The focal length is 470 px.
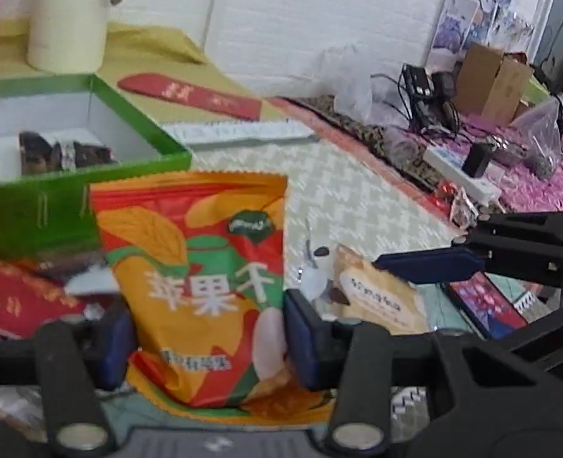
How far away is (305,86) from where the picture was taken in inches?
46.65

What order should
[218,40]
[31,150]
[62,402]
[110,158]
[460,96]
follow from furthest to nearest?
[460,96] → [218,40] → [110,158] → [31,150] → [62,402]

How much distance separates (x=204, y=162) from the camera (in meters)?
0.52

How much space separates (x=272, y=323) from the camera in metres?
0.14

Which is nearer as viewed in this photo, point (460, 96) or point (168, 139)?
point (168, 139)

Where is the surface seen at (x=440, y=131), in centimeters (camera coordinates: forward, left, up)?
(119.4, -43.2, 25.3)

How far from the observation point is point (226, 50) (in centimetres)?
96.5

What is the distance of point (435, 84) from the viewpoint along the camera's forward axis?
4.221 feet

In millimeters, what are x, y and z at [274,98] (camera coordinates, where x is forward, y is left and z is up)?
(1070, 14, 303)

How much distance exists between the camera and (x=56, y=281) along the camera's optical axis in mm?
283

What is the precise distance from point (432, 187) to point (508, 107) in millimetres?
949

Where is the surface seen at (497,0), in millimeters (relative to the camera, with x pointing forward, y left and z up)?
(1543, -878, 859)

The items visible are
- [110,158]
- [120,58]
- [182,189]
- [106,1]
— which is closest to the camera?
[182,189]

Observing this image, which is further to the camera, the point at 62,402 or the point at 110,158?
the point at 110,158

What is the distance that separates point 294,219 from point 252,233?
13.10 inches

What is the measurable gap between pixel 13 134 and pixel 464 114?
1442mm

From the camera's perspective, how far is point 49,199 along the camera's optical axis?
30.0cm

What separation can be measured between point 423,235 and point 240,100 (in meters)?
0.38

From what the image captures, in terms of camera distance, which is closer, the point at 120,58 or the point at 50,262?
the point at 50,262

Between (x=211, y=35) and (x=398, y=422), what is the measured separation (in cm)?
85.2

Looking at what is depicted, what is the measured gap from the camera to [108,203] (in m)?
0.12

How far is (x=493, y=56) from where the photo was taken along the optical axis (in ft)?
4.67

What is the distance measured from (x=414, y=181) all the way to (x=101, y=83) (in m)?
0.60
